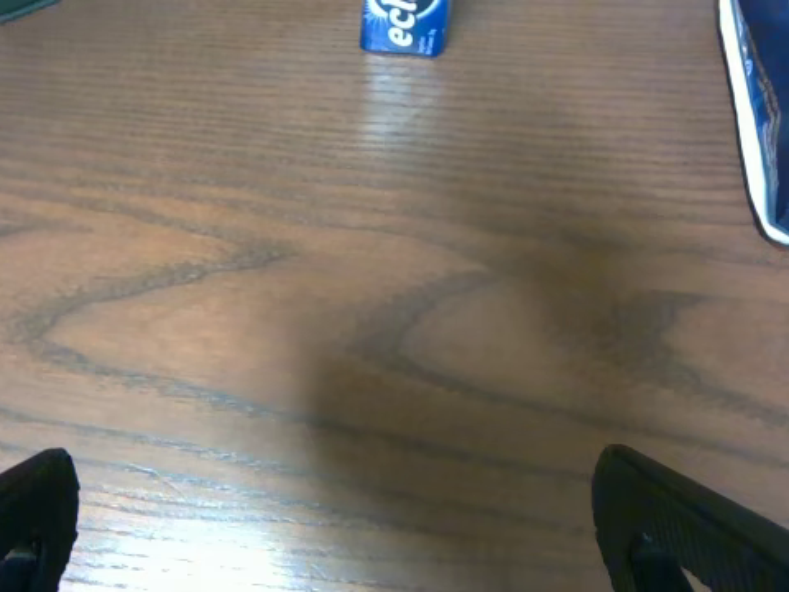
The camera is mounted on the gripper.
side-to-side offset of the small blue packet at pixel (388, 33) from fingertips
right: 2.6 centimetres
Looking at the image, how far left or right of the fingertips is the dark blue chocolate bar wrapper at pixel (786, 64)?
right: 18.3 centimetres
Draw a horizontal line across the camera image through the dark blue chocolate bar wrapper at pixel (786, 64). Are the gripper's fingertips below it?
yes
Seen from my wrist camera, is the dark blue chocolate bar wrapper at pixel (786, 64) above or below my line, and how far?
up: 6.7 centimetres
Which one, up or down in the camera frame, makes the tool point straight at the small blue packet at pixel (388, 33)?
up
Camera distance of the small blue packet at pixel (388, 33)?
roughly 23.7 centimetres
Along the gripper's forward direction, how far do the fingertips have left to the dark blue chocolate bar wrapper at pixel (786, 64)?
roughly 16.1 centimetres
